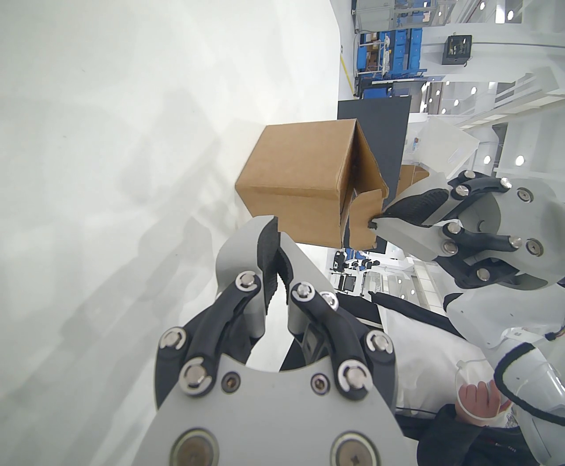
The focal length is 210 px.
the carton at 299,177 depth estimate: 15.4 centimetres
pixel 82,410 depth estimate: 8.2 centimetres
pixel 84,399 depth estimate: 8.3 centimetres
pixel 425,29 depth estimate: 461.5 centimetres
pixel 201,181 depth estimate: 13.5 centimetres
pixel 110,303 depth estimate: 9.2 centimetres
